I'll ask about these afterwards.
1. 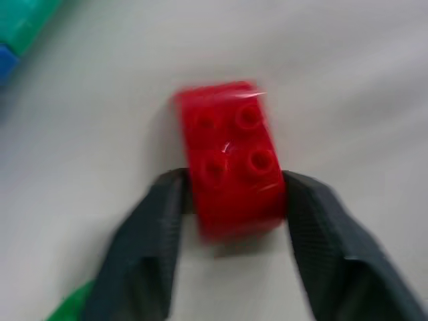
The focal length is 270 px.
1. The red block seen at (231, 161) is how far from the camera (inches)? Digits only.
3.5
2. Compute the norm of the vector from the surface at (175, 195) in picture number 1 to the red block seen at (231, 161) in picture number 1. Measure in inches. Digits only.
0.9
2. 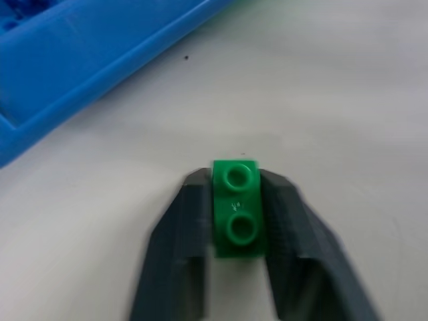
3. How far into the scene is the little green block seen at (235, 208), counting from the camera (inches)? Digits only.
3.3
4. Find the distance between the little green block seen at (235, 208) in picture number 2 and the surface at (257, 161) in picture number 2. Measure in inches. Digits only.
1.2
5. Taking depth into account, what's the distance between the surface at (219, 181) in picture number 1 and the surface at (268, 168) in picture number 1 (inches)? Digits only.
0.7
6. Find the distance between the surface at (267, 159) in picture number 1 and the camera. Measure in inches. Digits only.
3.5
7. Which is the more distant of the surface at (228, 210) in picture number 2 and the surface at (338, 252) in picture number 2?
surface at (228, 210) in picture number 2
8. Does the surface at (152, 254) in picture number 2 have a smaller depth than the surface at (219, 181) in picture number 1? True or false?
true
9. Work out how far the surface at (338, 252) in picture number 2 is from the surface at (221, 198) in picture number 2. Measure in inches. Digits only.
1.5
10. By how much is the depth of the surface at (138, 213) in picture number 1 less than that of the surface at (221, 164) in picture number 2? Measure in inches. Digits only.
0.9
